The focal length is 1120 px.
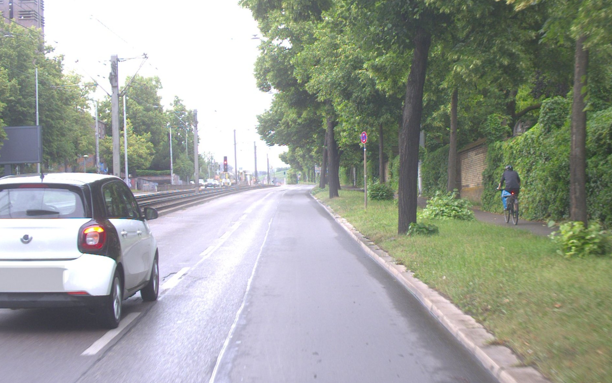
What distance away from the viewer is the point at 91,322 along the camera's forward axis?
32.5 feet

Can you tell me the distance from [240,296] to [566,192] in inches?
631

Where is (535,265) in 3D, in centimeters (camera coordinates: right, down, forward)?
(304, 98, 1487)

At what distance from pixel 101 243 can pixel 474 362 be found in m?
3.49

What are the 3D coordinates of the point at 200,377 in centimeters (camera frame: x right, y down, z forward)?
(-79, 138, 838)

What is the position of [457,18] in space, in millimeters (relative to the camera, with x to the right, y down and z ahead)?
(2868, -3238, 21115)

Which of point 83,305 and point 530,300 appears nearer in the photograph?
point 83,305

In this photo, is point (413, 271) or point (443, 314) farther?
point (413, 271)

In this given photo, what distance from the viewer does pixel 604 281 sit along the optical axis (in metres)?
12.5

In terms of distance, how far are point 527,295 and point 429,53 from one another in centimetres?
1125

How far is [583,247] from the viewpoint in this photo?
15536 mm

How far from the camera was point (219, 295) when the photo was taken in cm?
1422

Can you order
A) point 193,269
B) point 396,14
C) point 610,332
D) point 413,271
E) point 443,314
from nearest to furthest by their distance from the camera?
point 610,332
point 443,314
point 413,271
point 193,269
point 396,14

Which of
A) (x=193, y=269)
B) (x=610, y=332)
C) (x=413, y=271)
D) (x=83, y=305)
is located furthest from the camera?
(x=193, y=269)

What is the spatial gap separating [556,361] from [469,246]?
1102cm

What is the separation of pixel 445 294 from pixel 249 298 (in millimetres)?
2394

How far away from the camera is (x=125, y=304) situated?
36.6 feet

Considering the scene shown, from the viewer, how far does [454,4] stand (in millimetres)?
18687

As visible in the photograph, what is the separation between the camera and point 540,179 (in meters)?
32.8

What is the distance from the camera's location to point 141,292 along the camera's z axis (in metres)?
12.1

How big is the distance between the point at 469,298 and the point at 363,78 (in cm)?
2710

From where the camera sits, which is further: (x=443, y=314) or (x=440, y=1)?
(x=440, y=1)

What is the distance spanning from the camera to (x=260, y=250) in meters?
22.4
